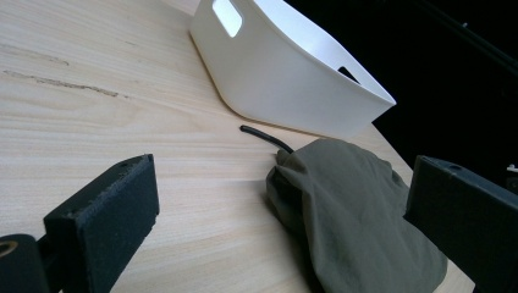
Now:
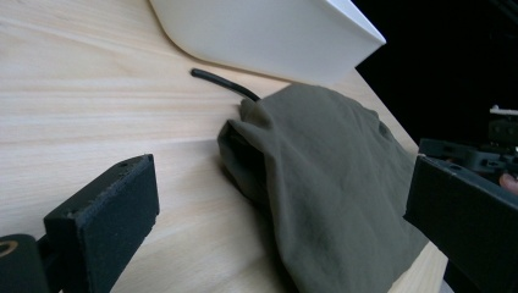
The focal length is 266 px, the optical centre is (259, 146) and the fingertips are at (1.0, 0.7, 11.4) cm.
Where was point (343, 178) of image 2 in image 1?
[361, 214]
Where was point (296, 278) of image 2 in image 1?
[326, 287]
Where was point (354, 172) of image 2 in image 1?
[370, 210]
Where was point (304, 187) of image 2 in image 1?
[331, 218]
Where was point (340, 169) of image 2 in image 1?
[358, 206]
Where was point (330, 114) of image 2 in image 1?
[349, 163]
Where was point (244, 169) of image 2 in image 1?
[285, 203]
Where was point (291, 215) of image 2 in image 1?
[321, 238]
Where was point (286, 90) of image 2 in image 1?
[314, 143]
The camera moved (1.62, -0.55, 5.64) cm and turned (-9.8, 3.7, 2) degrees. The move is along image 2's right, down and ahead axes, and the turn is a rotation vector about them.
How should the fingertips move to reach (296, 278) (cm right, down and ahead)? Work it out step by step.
Same point in image 1: (326, 287)
Lens distortion: small
With the camera's turn undone = (326, 287) rotated by (9.8, -3.7, -2) degrees = (308, 230)
Parallax in y = 230 - 278 = -48 px
Pixels from centre = 230 - 146 = 84 px
Depth = (focal length * move down - pixels from centre * move ahead) / parallax = (266 * (-0.55) - 84 * 5.64) / (-48) = (-146.3 - 473.76) / (-48) = -620.06 / (-48) = 12.9 cm
Right of the camera = (x - centre x) * depth / focal length = (296 - 259) * 12.9 / 266 = 1.8 cm
Down from the camera = (y - centre y) * depth / focal length = (278 - 146) * 12.9 / 266 = 6.4 cm
From the fingertips = (right, down, depth) - fingertips = (1.8, 6.4, 12.9) - (1.0, 0.7, 11.4) = (0.8, 5.7, 1.5) cm
Would the fingertips close on that exact spot? no
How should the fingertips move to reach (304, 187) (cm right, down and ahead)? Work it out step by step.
Same point in image 1: (331, 218)
Lens distortion: small
With the camera's turn undone = (331, 218) rotated by (9.8, -3.7, -2) degrees = (313, 168)
Parallax in y = 168 - 187 = -19 px
Pixels from centre = 168 - 146 = 22 px
Depth = (focal length * move down - pixels from centre * move ahead) / parallax = (266 * (-0.55) - 22 * 5.64) / (-19) = (-146.3 - 124.08) / (-19) = -270.38 / (-19) = 14.2 cm
Right of the camera = (x - centre x) * depth / focal length = (304 - 259) * 14.2 / 266 = 2.4 cm
Down from the camera = (y - centre y) * depth / focal length = (187 - 146) * 14.2 / 266 = 2.2 cm
From the fingertips = (right, down, depth) - fingertips = (2.4, 2.2, 14.2) - (1.0, 0.7, 11.4) = (1.4, 1.5, 2.8) cm
Would the fingertips close on that exact spot? no
